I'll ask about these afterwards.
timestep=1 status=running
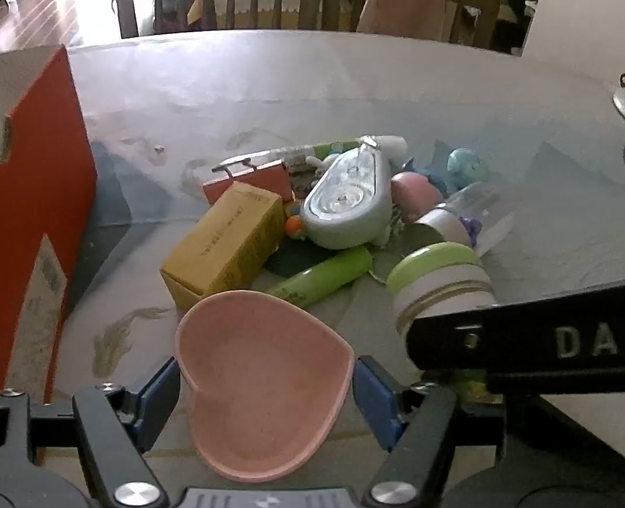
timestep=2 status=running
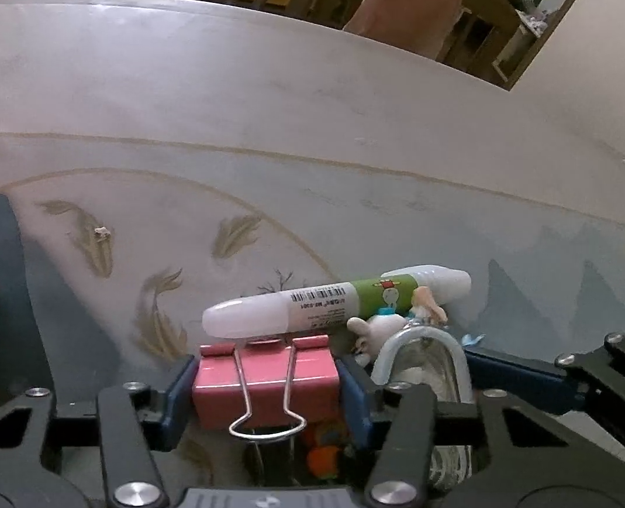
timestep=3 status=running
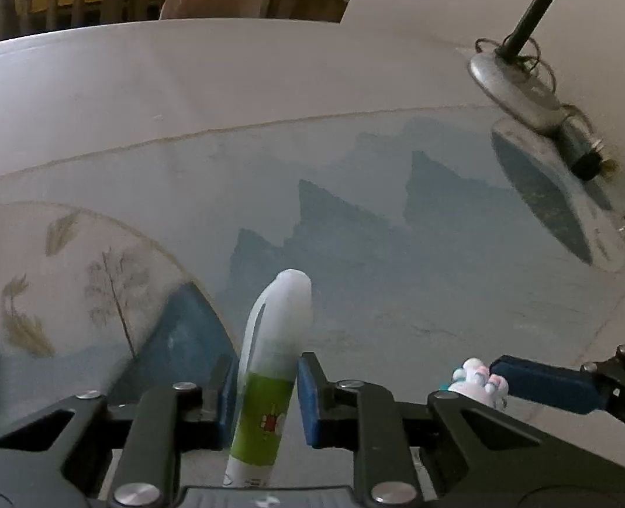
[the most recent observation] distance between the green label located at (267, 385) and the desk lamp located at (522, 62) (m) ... 0.696
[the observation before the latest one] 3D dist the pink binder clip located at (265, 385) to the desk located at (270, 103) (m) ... 0.198
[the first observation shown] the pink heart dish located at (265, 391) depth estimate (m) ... 0.155
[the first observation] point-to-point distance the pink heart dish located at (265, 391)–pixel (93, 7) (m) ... 3.635
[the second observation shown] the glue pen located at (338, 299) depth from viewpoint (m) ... 0.190
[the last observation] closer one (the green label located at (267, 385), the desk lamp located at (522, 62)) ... green label
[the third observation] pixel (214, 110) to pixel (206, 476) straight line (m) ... 0.267
